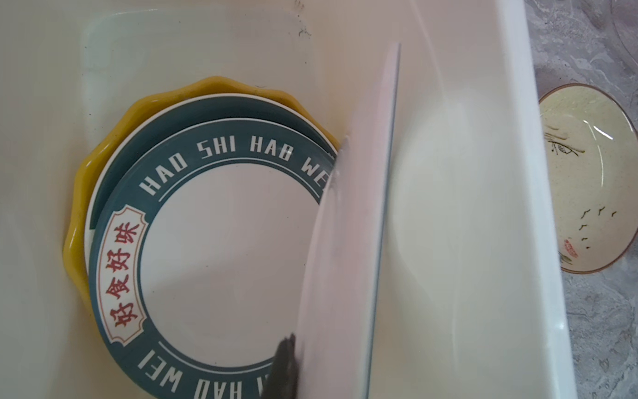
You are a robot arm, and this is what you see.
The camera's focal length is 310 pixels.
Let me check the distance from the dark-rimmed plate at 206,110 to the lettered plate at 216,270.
Roughly 3.9 in
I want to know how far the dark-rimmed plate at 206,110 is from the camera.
Roughly 7.7 in
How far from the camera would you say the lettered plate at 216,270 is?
Roughly 8.2 in
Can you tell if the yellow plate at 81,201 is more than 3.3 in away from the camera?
Yes
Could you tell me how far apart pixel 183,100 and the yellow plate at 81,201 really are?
Roughly 3.2 in
